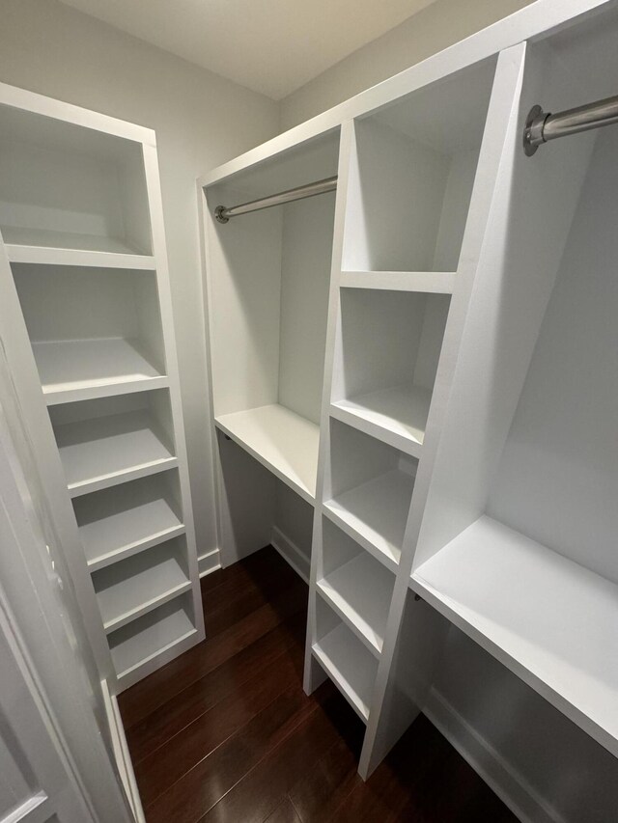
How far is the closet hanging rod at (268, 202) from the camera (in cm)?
103.3
